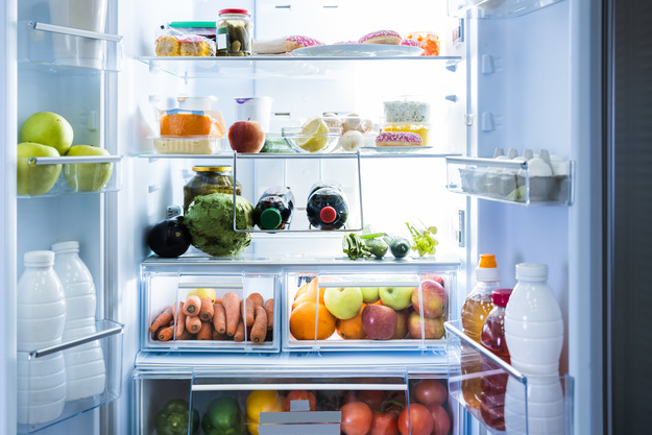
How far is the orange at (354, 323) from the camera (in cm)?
198.8
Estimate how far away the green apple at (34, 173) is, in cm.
132.9
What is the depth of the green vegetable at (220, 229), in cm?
200.8
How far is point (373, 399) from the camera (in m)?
1.924
